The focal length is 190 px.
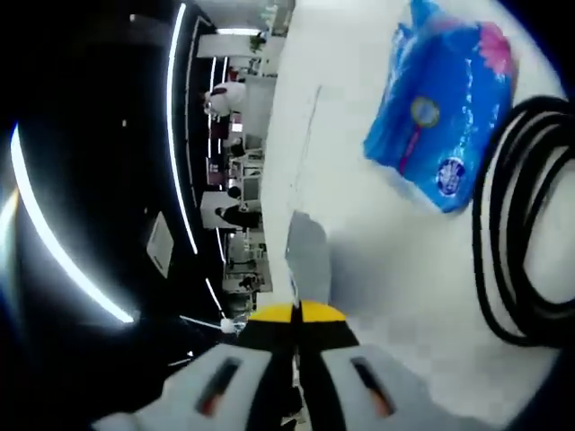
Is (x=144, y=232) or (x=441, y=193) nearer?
(x=441, y=193)

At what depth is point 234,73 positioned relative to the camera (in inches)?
155.69

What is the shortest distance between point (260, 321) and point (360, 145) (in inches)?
7.07

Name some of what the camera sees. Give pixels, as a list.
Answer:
- coiled black cable (512, 224)

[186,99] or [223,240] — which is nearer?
[186,99]

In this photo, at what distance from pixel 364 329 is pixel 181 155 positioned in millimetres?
5298

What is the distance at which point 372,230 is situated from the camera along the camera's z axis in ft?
0.548

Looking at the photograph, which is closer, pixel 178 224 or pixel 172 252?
pixel 172 252

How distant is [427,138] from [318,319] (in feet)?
0.401

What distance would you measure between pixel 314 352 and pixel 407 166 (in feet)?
0.371

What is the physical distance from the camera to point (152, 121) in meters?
2.328

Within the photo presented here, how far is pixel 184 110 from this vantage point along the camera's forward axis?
3.662 m

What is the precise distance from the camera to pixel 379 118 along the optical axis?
0.092 m

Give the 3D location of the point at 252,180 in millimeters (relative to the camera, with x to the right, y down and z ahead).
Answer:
(-681, -595, 2829)

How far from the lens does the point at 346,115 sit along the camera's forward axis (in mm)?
198

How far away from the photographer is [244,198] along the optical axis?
115.33 inches

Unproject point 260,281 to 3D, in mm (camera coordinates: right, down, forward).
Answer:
(-1103, 1997, 5646)

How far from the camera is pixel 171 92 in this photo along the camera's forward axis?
2.461 m
